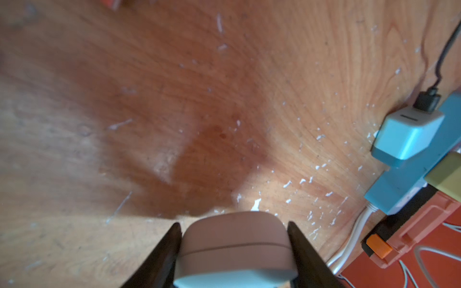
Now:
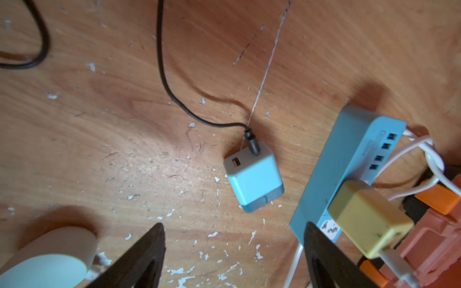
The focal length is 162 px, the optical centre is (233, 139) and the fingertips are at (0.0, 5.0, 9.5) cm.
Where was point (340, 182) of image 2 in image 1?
[445, 153]
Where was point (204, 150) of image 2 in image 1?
[384, 102]
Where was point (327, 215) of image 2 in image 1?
[422, 181]
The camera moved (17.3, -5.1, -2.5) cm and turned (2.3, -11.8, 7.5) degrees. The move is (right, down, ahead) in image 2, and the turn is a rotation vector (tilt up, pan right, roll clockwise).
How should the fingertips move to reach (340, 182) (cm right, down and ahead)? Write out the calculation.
In image 1: (445, 153)
Lens distortion: small
Corrected for the turn = (445, 153) rotated by (-2.3, 11.8, -7.5) degrees = (572, 125)
Parallax in x = 572 - 340 = 232 px
Pixels from centre = 572 - 233 = 339 px
Depth = (focal length * move right - pixels from centre * move ahead) / parallax = (162 * 17.3 - 339 * (-2.5)) / 232 = (2802.6 - (-847.5)) / 232 = 3650.1 / 232 = 15.7 cm
Right of the camera: about 10.5 cm
Down from the camera: about 4.0 cm
From the fingertips = (right, down, depth) - fingertips = (10.5, 4.0, 15.7) - (0.0, 5.0, 9.5) = (10.5, -1.0, 6.2) cm
If I closed now, would that point be between the fingertips? no
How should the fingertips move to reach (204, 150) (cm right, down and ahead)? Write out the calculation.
In image 1: (384, 102)
Lens distortion: small
Corrected for the turn = (384, 102) rotated by (-2.3, 11.8, -7.5) degrees = (451, 73)
Parallax in x = 451 - 204 = 247 px
Pixels from centre = 451 - 233 = 218 px
Depth = (focal length * move right - pixels from centre * move ahead) / parallax = (162 * 17.3 - 218 * (-2.5)) / 247 = (2802.6 - (-545)) / 247 = 3347.6 / 247 = 13.6 cm
Right of the camera = (x - centre x) * depth / focal length = (204 - 233) * 13.6 / 162 = -2.4 cm
Down from the camera = (y - centre y) * depth / focal length = (150 - 139) * 13.6 / 162 = 0.9 cm
From the fingertips = (right, down, depth) - fingertips = (-2.4, 0.9, 13.6) - (0.0, 5.0, 9.5) = (-2.4, -4.1, 4.1) cm
If I closed now, would that point be between the fingertips? no
